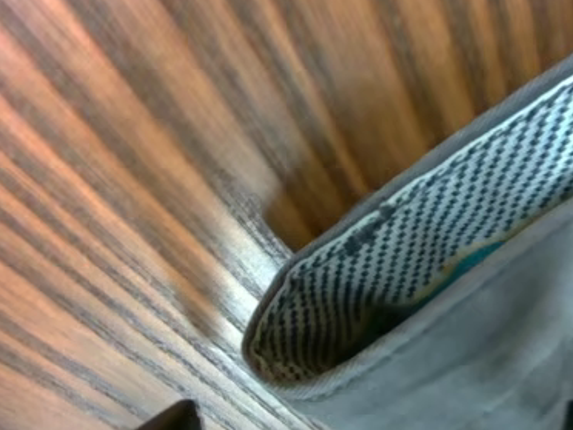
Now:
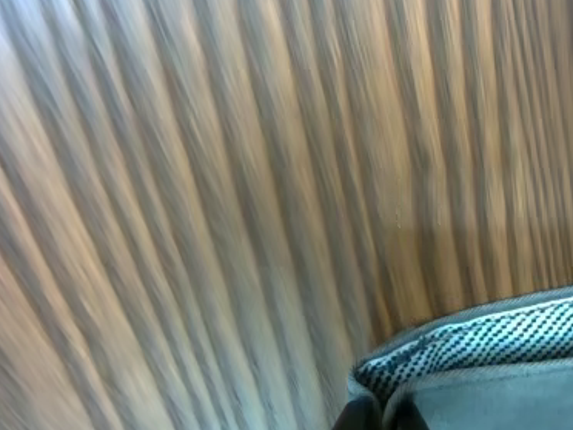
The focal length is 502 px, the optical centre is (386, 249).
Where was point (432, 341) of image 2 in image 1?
moved
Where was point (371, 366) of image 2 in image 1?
moved
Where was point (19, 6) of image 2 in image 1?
out of view
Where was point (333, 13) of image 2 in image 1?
out of view
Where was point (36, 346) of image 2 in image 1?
out of view
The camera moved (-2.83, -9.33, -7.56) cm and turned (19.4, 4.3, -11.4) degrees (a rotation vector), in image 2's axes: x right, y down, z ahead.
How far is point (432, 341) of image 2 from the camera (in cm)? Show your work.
Same point in image 1: it moved, so can't triangulate
Depth by eye ≈ 10.3 cm
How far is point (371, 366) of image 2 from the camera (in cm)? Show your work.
Same point in image 1: it moved, so can't triangulate
Depth by eye ≈ 10.5 cm
